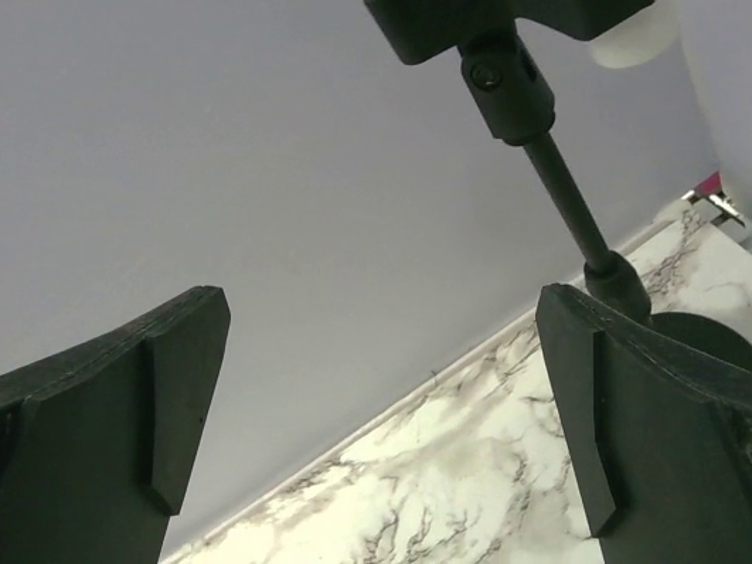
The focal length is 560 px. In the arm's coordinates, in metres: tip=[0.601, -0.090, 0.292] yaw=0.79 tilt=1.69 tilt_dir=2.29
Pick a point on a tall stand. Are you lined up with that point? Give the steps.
Tall stand: pixel (557, 173)
Spot straight below the gripper: below the picture
Offset right in the picture ≈ 0.048 m
Offset up in the picture ≈ 0.073 m
Picture right, in the arm's axes = (cos(yaw), sin(yaw)) = (cos(0.79), sin(0.79)) = (0.704, 0.710)
Picture up, in the arm's axes = (-sin(yaw), cos(yaw)) = (-0.710, 0.704)
Move = offset right · picture right + offset up · picture up = 0.048 · (0.704, 0.710) + 0.073 · (-0.710, 0.704) = (-0.018, 0.085) m
Target = tip + move = (0.601, -0.090) + (-0.018, 0.085) = (0.583, -0.005) m
Distance to move = √((-0.018)² + 0.085²) = 0.087 m
Lined up (within 0.02 m)? 0.087 ≥ 0.02, so no
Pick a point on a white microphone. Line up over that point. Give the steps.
White microphone: pixel (635, 48)
Spot straight below the gripper: below the picture
Offset right in the picture ≈ 0.085 m
Offset up in the picture ≈ 0.046 m
Picture right, in the arm's axes = (cos(yaw), sin(yaw)) = (cos(0.79), sin(0.79)) = (0.704, 0.710)
Picture up, in the arm's axes = (-sin(yaw), cos(yaw)) = (-0.710, 0.704)
Move = offset right · picture right + offset up · picture up = 0.085 · (0.704, 0.710) + 0.046 · (-0.710, 0.704) = (0.027, 0.093) m
Target = tip + move = (0.601, -0.090) + (0.027, 0.093) = (0.628, 0.003) m
Distance to move = √(0.027² + 0.093²) = 0.097 m
Lined up before the move (within 0.02 m)? 0.097 ≥ 0.02, so no
